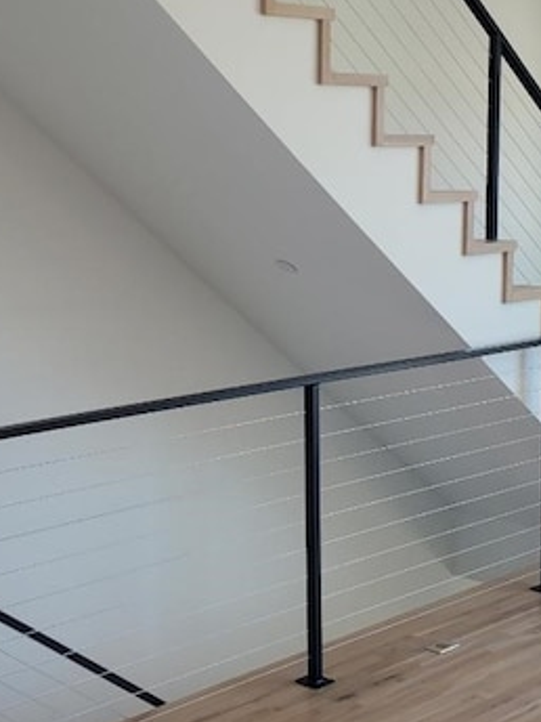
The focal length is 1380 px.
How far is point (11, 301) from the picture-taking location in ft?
14.9

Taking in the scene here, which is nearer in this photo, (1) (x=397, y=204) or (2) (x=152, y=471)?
(1) (x=397, y=204)

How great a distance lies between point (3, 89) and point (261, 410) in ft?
5.65

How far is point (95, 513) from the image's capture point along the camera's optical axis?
192 inches

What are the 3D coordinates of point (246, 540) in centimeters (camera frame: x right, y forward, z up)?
(-10, 544, -70)

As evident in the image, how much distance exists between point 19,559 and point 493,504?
2225 mm

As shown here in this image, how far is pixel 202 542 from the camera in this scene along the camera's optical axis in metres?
5.28

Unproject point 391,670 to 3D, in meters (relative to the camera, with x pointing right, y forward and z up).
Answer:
(0.34, 3.92, -0.87)

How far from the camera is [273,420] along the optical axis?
5.56 meters

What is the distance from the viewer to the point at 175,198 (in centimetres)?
452

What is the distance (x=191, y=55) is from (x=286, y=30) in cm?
31

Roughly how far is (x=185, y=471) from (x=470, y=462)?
1.22 metres

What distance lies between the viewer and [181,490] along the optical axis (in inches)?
203

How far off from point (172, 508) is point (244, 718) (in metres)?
1.67

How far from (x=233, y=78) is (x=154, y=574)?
216 centimetres

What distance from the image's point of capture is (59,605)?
4.79 m

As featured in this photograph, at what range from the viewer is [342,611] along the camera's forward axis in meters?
5.81

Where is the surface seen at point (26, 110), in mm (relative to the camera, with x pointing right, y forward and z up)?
(-801, 4457, 822)

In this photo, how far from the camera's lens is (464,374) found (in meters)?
4.86

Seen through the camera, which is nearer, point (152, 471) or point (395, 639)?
point (395, 639)

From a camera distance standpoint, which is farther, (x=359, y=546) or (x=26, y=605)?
(x=359, y=546)
